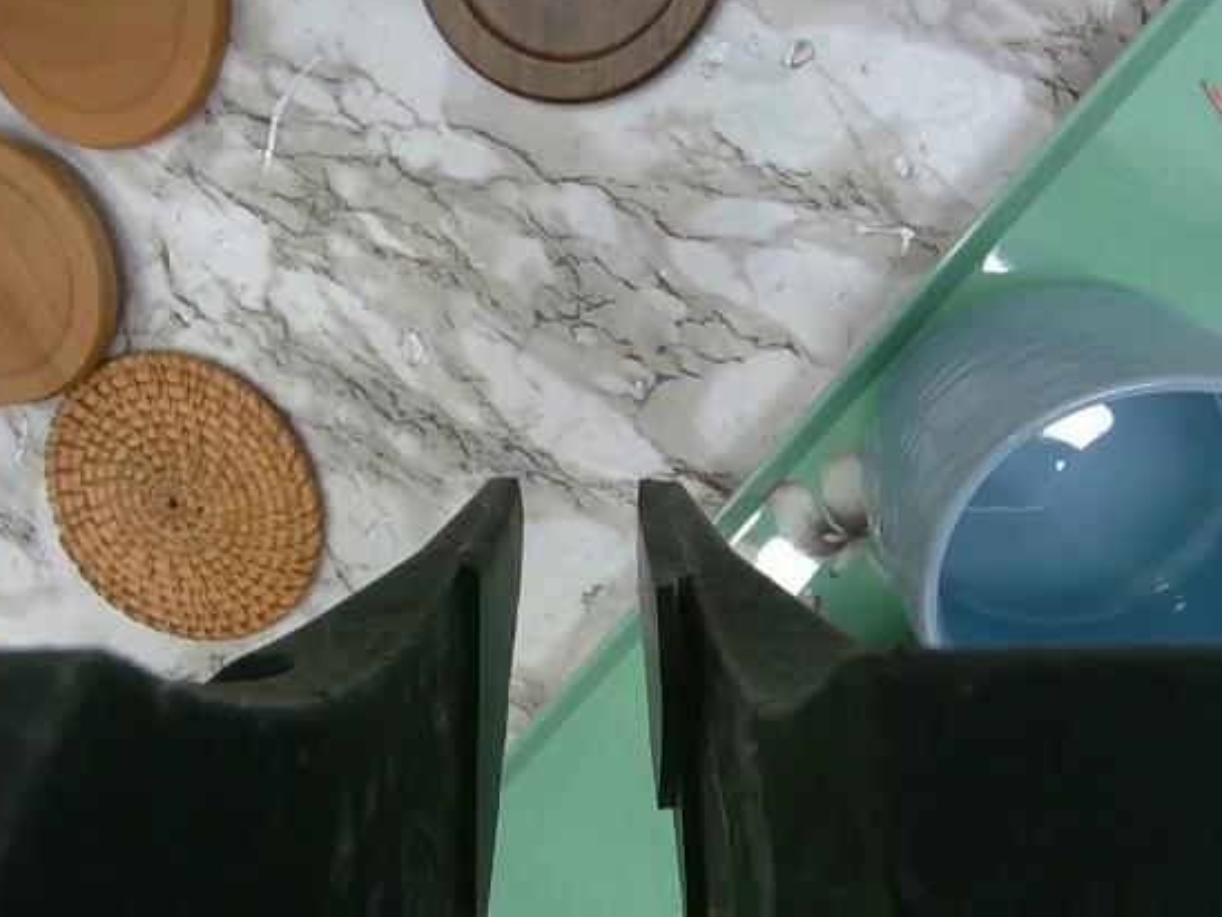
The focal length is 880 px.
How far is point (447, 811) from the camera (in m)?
0.081
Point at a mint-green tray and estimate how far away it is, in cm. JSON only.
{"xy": [1133, 201], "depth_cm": 22.9}
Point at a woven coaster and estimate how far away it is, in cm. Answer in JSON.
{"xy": [181, 491], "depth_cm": 30.4}
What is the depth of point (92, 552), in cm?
31.8
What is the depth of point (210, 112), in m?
0.273
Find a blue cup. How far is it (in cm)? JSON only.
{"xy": [1089, 471], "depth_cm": 24.3}
